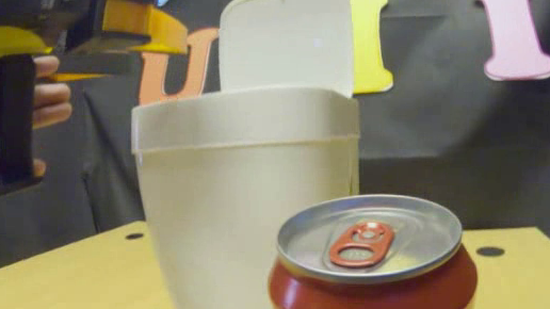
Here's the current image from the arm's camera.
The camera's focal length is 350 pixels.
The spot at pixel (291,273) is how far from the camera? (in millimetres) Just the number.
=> 90
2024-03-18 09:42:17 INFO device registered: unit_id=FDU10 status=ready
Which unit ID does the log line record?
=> The log line records the unit ID FDU10.
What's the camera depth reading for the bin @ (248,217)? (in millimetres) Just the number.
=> 277
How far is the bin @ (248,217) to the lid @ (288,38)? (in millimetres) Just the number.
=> 291
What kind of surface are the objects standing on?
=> They are on a flat, yellowish surface with dark round spots.
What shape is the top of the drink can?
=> Round
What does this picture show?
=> A red drink can stands in front of a pale bin with its lid raised, with a hand and part of a black and yellow device at the left and colourful letters on a dark backdrop.
